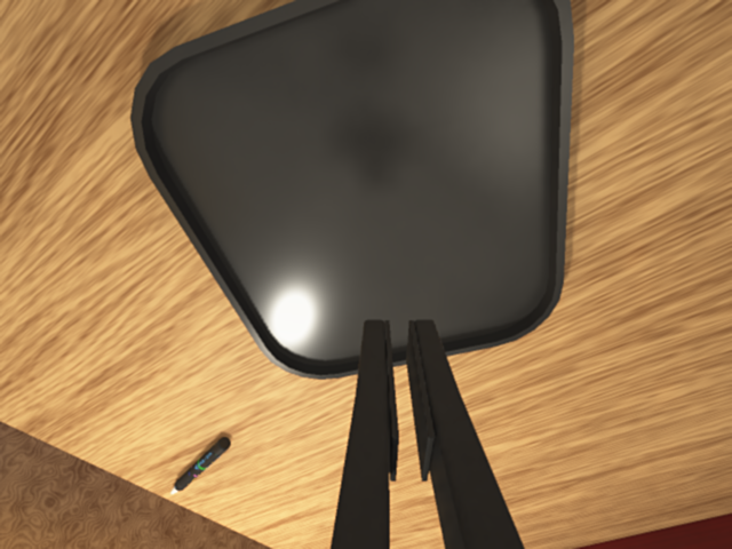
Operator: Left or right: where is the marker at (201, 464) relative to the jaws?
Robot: left
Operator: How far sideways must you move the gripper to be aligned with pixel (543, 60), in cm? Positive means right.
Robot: +7.0
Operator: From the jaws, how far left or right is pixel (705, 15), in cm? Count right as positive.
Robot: +13.8
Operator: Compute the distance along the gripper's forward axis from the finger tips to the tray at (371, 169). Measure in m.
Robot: 0.096
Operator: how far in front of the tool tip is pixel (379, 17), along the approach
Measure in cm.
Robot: 9.5
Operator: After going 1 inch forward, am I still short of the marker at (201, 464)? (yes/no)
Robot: yes
